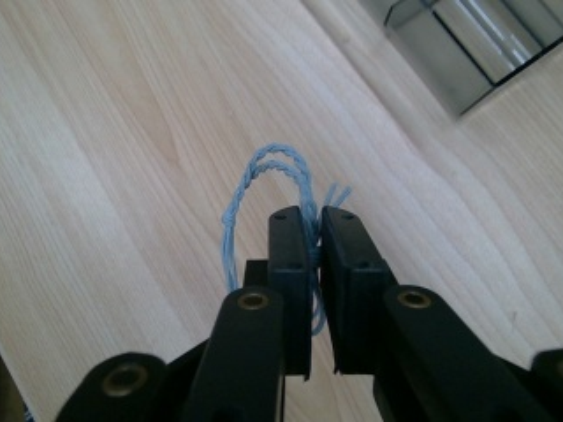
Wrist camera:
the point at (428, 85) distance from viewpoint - 20 cm
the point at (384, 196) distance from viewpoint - 20 cm
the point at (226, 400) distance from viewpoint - 5 cm
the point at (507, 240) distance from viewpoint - 19 cm
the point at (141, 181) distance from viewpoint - 20 cm
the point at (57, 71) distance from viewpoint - 20 cm
